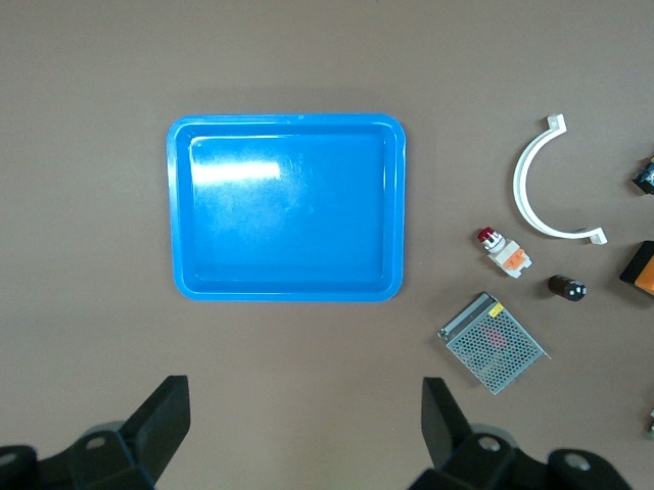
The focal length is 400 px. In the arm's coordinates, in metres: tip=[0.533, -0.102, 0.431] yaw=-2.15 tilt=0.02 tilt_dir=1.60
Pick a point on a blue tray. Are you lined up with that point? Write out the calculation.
Blue tray: at (287, 203)
Where the gripper would land: (328, 262)
Gap right in the picture ≈ -0.059 m
Gap up in the picture ≈ 0.088 m
Picture right, in the arm's axes = (cos(yaw), sin(yaw)) = (cos(-2.15), sin(-2.15)) = (-0.547, -0.837)
Picture up, in the arm's axes = (-sin(yaw), cos(yaw)) = (0.837, -0.547)
Move = gap right × picture right + gap up × picture up = -0.059 × (-0.547, -0.837) + 0.088 × (0.837, -0.547) = (0.106, 0.001) m
Goal = tip + move = (0.533, -0.102) + (0.106, 0.001) = (0.639, -0.101) m
Distance to move = √(0.106² + 0.001²) = 0.106 m
Lined up (within 0.02 m)? 0.106 ≥ 0.02, so no
